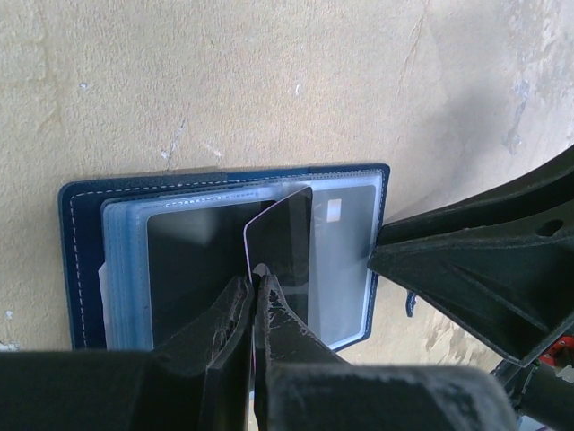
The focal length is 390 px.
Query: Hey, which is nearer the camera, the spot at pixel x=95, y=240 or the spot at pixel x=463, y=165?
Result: spot at pixel x=95, y=240
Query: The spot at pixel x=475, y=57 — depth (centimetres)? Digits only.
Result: 24.5
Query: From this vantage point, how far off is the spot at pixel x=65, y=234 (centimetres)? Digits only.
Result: 11.4
